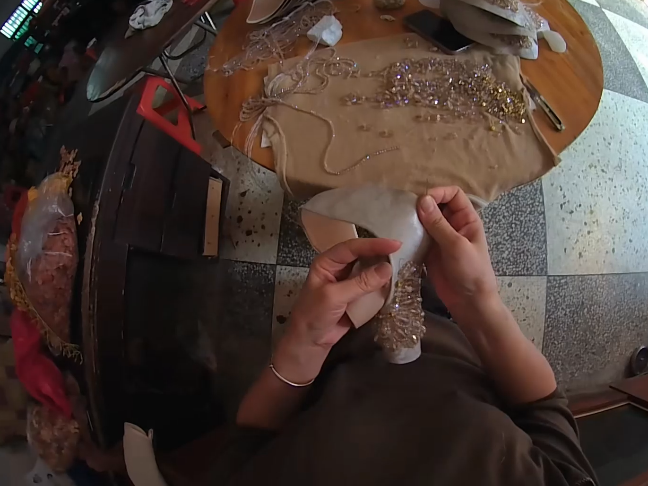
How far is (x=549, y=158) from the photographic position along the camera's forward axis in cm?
30.5

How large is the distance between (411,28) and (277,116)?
301 millimetres

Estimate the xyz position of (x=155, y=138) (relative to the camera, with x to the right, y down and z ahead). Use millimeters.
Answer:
(-517, -302, 727)

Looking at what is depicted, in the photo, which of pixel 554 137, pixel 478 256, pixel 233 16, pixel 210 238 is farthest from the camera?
pixel 210 238

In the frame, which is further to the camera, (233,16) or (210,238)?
(210,238)

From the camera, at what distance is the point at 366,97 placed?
1.341 feet

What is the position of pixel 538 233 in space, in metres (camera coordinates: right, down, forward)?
(0.814, -0.025, 0.888)

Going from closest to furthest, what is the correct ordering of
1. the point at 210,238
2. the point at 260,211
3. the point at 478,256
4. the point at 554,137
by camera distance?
1. the point at 478,256
2. the point at 554,137
3. the point at 210,238
4. the point at 260,211

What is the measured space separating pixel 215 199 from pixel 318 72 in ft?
2.551

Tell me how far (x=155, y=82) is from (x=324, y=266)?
140.7 cm

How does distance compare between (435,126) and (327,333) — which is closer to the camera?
(327,333)

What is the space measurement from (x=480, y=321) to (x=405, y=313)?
0.073m

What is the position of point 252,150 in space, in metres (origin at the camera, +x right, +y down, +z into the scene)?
(-0.122, -0.153, 0.461)

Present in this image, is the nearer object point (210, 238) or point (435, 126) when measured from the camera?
point (435, 126)

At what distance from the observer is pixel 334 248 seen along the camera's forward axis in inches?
10.40

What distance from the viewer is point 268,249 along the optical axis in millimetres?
1219

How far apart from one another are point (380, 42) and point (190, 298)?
112.8 centimetres

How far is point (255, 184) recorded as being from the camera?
127.8 cm

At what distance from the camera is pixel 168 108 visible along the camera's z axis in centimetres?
167.3

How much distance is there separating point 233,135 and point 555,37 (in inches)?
25.30

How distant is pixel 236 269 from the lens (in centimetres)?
124.1

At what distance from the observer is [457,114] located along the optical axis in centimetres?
36.0

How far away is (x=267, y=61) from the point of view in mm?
507
